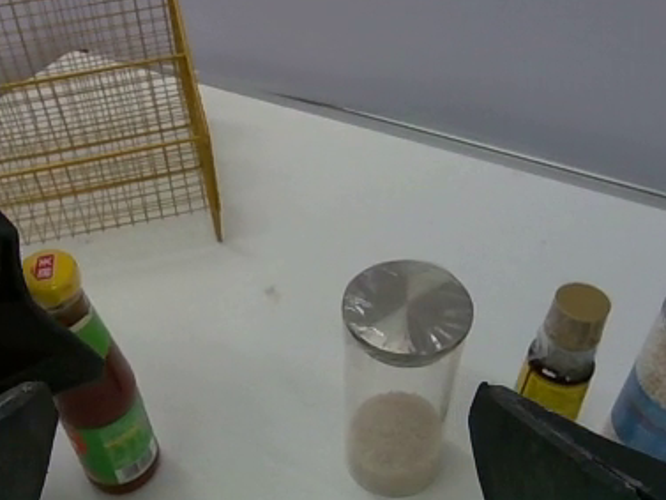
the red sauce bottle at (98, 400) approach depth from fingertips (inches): 5.4
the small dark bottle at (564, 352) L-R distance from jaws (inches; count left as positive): -6.4
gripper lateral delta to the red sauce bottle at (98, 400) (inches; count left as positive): 3.7
